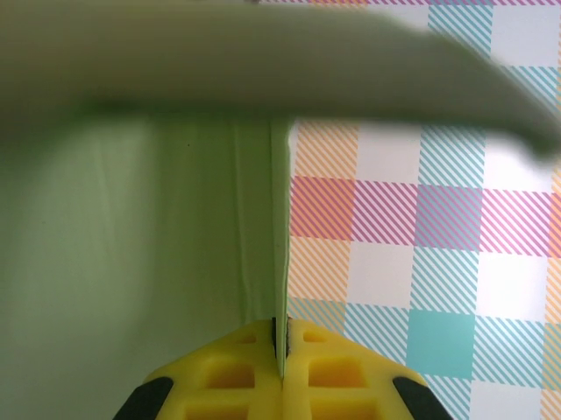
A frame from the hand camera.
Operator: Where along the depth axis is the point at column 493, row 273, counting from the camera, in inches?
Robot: Approx. 18.5 inches.
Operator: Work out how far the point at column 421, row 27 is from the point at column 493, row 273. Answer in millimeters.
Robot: Approx. 364 millimeters.
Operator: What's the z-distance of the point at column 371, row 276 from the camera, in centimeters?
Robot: Approx. 48.6 centimeters.
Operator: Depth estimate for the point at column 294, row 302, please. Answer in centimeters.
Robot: Approx. 49.3 centimeters.
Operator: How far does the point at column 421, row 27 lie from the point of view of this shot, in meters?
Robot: Approx. 0.494 meters.
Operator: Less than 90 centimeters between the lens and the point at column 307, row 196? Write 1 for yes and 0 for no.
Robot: 1
